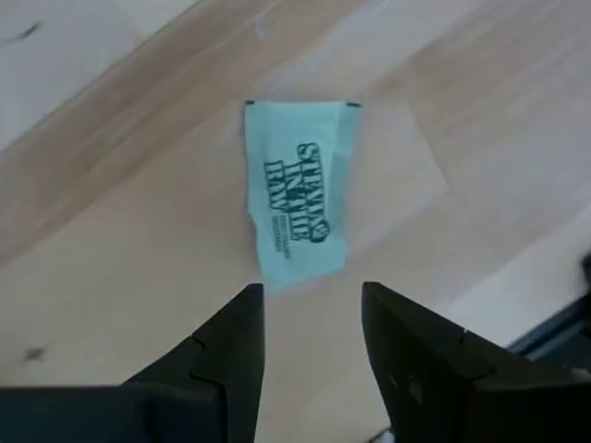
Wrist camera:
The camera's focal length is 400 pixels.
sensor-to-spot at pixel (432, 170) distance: 151 millimeters
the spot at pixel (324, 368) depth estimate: 178 millimeters
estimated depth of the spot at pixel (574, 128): 163 millimeters
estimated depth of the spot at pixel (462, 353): 67 millimeters
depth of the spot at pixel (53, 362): 137 millimeters
